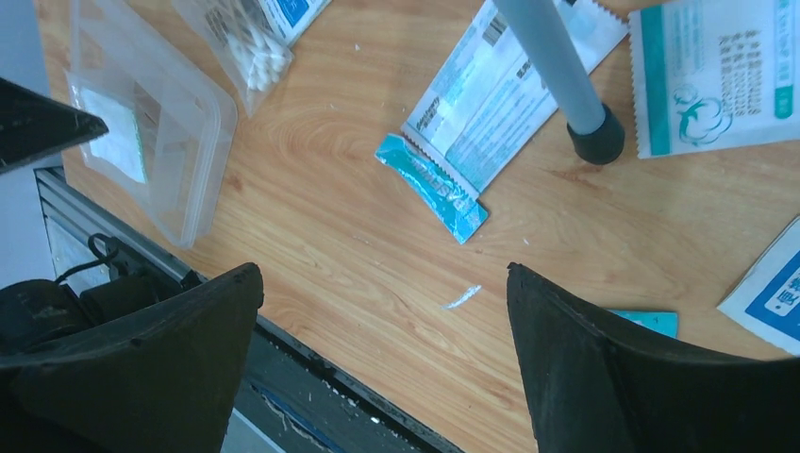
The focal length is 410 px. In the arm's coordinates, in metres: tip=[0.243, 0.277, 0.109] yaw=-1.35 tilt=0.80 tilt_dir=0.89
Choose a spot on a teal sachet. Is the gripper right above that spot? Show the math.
Teal sachet: pixel (432, 188)
Going straight down, the gripper lands at: (474, 218)
Gap right in the picture ≈ -0.024 m
Gap up in the picture ≈ 0.015 m
Picture right, in the arm's axes = (cos(yaw), sin(yaw)) = (cos(-1.35), sin(-1.35)) = (0.219, -0.976)
Picture up, in the arm's axes = (-sin(yaw), cos(yaw)) = (0.976, 0.219)
Move = gap right * picture right + gap up * picture up = -0.024 * (0.219, -0.976) + 0.015 * (0.976, 0.219) = (0.009, 0.027) m
New position = tip + move = (0.243, 0.277) + (0.009, 0.027) = (0.252, 0.304) m
Length of the move = sqrt(0.009^2 + 0.027^2) = 0.028 m
Lined up (within 0.02 m)? 0.028 >= 0.02, so no
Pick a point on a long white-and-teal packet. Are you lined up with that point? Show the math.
Long white-and-teal packet: pixel (500, 85)
Going straight down, the gripper lands at: (474, 218)
Gap right in the picture ≈ 0.010 m
Gap up in the picture ≈ 0.068 m
Picture right, in the arm's axes = (cos(yaw), sin(yaw)) = (cos(-1.35), sin(-1.35)) = (0.219, -0.976)
Picture up, in the arm's axes = (-sin(yaw), cos(yaw)) = (0.976, 0.219)
Move = gap right * picture right + gap up * picture up = 0.010 * (0.219, -0.976) + 0.068 * (0.976, 0.219) = (0.069, 0.005) m
New position = tip + move = (0.243, 0.277) + (0.069, 0.005) = (0.312, 0.282) m
Length of the move = sqrt(0.069^2 + 0.005^2) = 0.069 m
Lined up (within 0.02 m)? 0.069 >= 0.02, so no
